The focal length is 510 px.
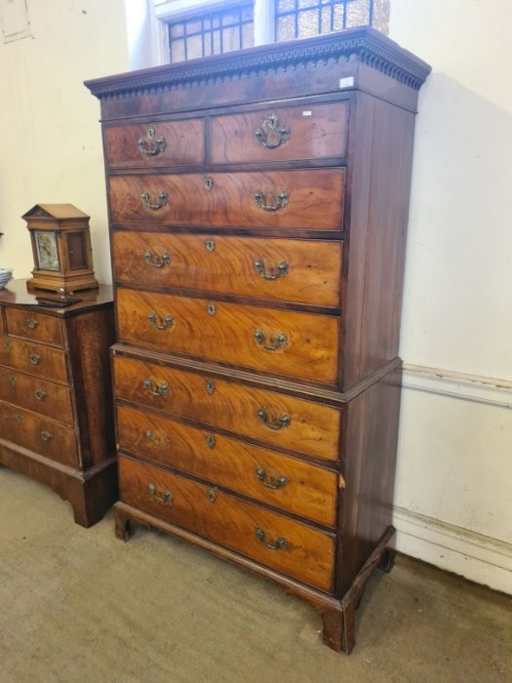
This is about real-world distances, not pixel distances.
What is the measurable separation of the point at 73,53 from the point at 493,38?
5.63 feet

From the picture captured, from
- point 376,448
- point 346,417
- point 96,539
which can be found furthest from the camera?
point 96,539

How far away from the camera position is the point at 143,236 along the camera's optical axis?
1.59m

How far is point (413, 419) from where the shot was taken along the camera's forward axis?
1759mm

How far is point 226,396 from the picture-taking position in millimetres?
1523

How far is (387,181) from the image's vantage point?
1391mm

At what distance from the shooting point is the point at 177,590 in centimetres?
170

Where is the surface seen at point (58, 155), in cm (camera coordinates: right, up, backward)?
(-94, 88, -242)

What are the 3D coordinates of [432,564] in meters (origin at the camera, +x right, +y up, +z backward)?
(0.63, -0.79, -1.82)

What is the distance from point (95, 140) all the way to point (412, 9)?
1410mm

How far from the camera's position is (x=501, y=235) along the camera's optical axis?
4.89ft

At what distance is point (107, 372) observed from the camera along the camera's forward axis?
2.00 meters

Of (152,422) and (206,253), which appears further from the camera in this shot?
(152,422)

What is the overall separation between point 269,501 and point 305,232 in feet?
2.59

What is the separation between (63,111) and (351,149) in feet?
5.61

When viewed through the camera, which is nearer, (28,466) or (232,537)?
(232,537)

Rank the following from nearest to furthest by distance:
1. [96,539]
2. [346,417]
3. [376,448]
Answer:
[346,417], [376,448], [96,539]

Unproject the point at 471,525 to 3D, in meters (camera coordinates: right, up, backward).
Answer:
(0.73, -0.62, -1.72)

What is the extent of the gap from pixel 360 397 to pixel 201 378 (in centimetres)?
49

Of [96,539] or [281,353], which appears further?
[96,539]

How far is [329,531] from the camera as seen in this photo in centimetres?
142

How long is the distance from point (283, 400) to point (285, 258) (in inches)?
15.3

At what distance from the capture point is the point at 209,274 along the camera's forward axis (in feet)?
4.83
